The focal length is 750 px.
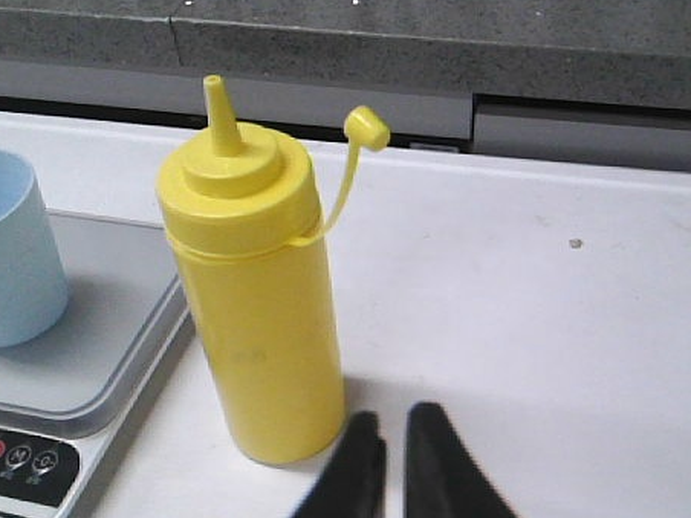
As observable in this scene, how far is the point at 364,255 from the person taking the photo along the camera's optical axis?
0.496 metres

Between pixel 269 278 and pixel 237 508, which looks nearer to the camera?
pixel 269 278

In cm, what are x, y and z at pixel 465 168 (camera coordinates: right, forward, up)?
(9.0, 55.8, 6.7)

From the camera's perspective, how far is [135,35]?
0.571m

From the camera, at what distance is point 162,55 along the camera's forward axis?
0.576 meters

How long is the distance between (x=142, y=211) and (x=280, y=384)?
25.2 centimetres

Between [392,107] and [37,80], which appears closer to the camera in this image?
[392,107]

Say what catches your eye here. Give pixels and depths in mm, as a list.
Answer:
- bottle (257, 301): 306 mm

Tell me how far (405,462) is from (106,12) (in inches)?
21.47

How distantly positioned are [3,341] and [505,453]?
0.263m

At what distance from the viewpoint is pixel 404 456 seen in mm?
102

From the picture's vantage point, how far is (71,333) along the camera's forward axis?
0.414 meters

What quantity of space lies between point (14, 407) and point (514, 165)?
0.365m

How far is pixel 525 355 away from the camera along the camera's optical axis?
0.424m

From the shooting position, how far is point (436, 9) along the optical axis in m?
0.545

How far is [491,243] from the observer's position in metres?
0.495

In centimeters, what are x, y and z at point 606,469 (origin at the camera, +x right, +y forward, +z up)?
(12.9, 36.6, -10.4)

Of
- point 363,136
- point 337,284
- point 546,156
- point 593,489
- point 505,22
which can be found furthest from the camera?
point 546,156
